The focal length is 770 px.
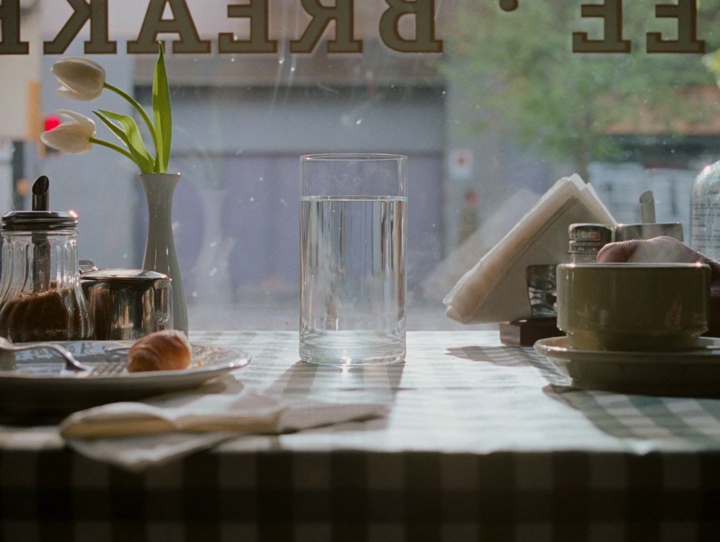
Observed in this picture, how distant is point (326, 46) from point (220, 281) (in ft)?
1.51

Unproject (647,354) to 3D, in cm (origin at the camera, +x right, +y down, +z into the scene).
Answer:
(19, 6, 52)

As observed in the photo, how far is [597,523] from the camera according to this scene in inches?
14.9

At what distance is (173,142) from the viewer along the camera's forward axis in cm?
135

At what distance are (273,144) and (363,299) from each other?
77 centimetres

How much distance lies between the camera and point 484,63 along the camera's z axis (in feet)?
4.77

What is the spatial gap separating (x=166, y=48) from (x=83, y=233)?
1.17 feet

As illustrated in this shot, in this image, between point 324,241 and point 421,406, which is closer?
point 421,406

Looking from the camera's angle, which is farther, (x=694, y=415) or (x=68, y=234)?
(x=68, y=234)

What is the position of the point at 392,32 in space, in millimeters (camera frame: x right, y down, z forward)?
(51, -375, 1214)

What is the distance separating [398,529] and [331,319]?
323 millimetres

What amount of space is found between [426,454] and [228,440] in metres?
0.10

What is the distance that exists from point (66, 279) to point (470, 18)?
91 cm

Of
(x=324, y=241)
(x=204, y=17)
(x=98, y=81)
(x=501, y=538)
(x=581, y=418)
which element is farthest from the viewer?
(x=204, y=17)

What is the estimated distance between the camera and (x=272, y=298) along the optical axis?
1.42m

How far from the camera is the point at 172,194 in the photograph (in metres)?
0.84

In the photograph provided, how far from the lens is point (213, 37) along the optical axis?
1266 mm

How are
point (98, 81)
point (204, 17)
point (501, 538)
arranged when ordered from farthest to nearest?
point (204, 17), point (98, 81), point (501, 538)

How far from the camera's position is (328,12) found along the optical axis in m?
1.21

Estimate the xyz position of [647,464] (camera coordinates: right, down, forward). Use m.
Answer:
(0.14, 0.10, 0.38)

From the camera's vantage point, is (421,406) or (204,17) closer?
(421,406)

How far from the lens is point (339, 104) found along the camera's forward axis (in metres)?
1.36

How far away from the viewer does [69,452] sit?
0.38m
